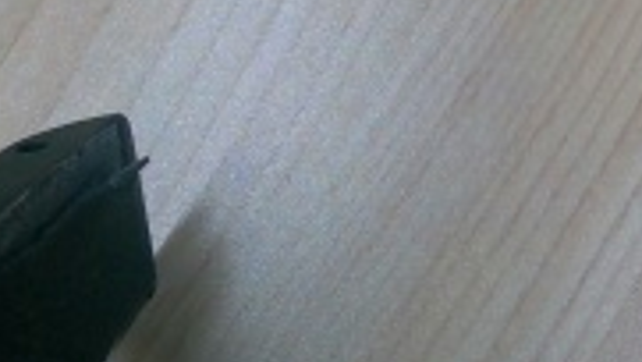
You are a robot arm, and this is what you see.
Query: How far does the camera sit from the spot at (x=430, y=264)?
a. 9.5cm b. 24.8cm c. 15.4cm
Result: a.
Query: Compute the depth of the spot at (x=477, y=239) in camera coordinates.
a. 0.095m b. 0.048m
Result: a.
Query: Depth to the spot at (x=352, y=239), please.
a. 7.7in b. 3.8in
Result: b.
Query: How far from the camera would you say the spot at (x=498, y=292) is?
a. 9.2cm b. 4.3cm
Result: a.
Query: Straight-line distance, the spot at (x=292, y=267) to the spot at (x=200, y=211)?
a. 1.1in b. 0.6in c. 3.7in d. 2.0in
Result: b.
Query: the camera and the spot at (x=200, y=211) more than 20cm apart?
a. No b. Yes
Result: a.
